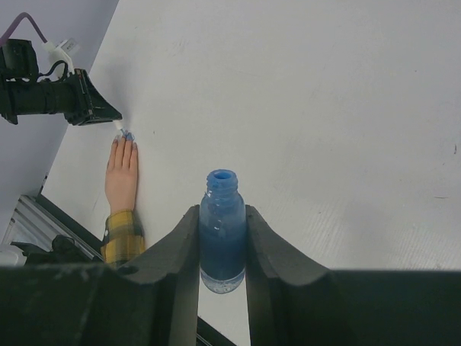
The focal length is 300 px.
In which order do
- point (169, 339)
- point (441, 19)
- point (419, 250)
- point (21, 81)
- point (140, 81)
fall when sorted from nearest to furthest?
point (169, 339), point (419, 250), point (441, 19), point (21, 81), point (140, 81)

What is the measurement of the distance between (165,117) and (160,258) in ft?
1.915

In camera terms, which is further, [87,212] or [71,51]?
[87,212]

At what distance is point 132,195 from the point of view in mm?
618

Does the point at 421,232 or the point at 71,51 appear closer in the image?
the point at 421,232

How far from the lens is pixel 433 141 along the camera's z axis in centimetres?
41.6

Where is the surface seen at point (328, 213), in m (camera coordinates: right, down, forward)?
(0.152, 0.063, 0.460)

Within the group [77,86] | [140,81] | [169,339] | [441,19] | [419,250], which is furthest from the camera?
[140,81]

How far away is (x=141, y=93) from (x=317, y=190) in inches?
17.89

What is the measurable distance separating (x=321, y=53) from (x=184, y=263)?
0.513 m

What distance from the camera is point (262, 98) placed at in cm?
54.3

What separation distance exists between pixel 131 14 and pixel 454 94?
0.714 meters

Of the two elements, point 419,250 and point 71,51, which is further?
point 71,51

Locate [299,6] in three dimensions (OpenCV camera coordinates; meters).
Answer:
(0.124, -0.303, 0.542)

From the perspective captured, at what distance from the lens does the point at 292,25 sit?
0.542m

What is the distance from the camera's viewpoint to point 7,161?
75.8 cm

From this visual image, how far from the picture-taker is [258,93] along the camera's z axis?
1.799 feet

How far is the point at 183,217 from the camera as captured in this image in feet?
0.403

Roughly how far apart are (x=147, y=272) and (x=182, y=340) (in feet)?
0.065

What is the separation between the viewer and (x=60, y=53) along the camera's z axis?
554mm

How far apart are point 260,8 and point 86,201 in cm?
57.2

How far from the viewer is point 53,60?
1.834ft

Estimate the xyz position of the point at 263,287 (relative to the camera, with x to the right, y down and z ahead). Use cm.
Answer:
(0.9, 3.0, 7.8)
